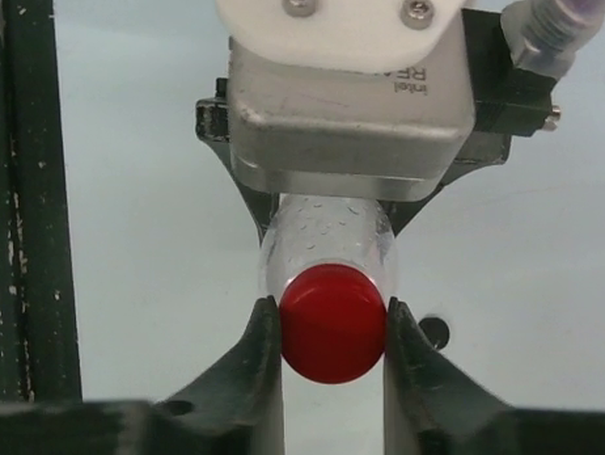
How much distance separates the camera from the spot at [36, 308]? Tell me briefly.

Close to 0.345 m.

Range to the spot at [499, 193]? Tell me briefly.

I'd say 0.521 m.

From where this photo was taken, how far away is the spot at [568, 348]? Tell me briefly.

0.515 m from the camera.

